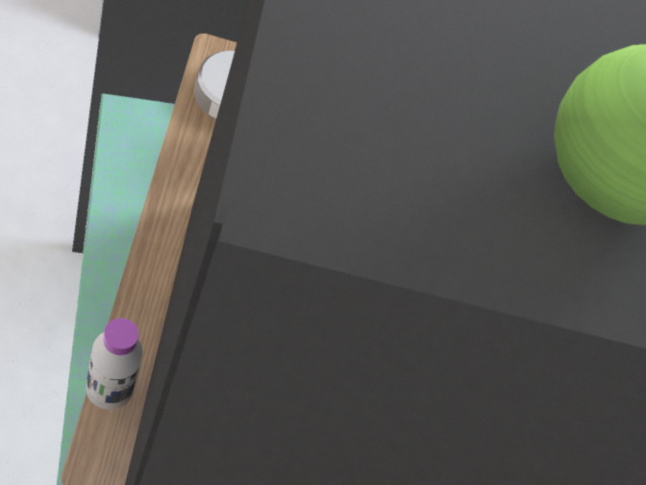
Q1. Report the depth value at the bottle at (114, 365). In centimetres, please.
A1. roughly 102.9 centimetres

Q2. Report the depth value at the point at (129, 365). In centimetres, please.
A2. roughly 103.4 centimetres

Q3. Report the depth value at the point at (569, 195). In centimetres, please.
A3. roughly 52.0 centimetres

